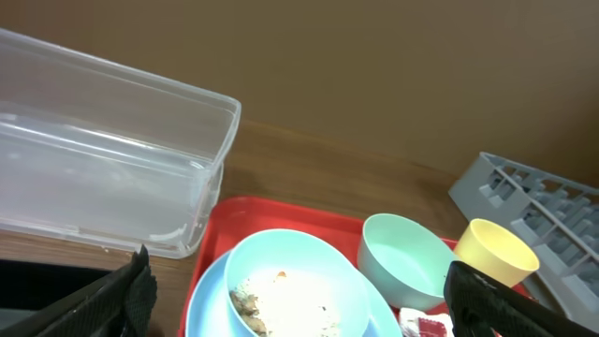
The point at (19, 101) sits 38.5 cm from the camera.
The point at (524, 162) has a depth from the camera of 71.3 cm.
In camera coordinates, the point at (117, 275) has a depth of 7.9 cm.
